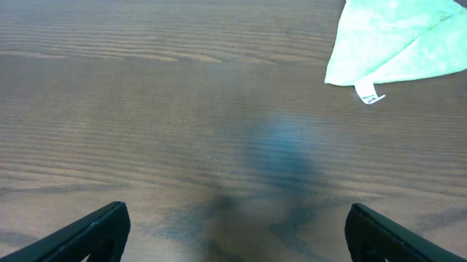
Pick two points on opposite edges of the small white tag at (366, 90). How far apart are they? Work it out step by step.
Actual size ~ 3.6 cm
Edge pixels: (356, 81), (377, 101)
Size in pixels = sqrt((377 - 356)**2 + (101 - 81)**2) = 29 px
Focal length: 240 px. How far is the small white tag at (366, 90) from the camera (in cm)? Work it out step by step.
Distance from the camera = focal length * actual size / size in pixels = 240 * 3.6 / 29 = 29.8 cm
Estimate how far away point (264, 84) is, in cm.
30.5
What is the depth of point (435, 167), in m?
0.243
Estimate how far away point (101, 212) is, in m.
0.080
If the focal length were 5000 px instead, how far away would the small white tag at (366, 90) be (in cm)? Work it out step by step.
Distance from the camera = focal length * actual size / size in pixels = 5000 * 3.6 / 29 = 620.7 cm
